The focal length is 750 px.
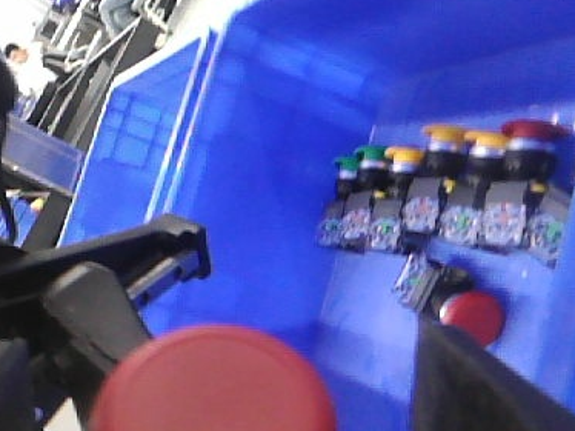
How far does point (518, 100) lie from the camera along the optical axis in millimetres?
496

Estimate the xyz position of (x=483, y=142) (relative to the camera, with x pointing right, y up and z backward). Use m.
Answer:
(0.117, 0.044, -0.464)

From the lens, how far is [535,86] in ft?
1.586

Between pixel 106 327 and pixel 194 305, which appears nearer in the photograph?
pixel 106 327

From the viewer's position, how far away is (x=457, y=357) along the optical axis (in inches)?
4.09

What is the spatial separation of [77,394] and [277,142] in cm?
44.1

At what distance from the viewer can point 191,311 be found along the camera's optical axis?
600 mm

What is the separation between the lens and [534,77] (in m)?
0.487

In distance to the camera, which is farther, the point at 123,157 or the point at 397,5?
the point at 123,157

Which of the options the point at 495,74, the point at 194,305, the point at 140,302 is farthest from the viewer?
the point at 194,305

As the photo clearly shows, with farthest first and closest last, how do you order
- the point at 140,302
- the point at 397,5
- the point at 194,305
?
the point at 194,305
the point at 397,5
the point at 140,302

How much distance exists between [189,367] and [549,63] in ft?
1.356

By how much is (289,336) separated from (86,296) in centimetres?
45.5

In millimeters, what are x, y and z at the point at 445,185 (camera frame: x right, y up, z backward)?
(101, 20, -500)

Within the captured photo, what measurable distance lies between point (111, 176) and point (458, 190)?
25.13 inches

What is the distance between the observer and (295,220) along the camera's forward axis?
2.080ft

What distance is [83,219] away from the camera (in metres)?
0.997

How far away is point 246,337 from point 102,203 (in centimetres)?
91.4

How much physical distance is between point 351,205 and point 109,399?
48.3 centimetres

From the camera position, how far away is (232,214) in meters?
0.612

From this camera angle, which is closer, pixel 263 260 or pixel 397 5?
pixel 397 5

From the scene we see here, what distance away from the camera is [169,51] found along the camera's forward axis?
2.513 feet

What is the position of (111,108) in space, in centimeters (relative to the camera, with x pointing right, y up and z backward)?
(-24.4, 14.8, -102.2)
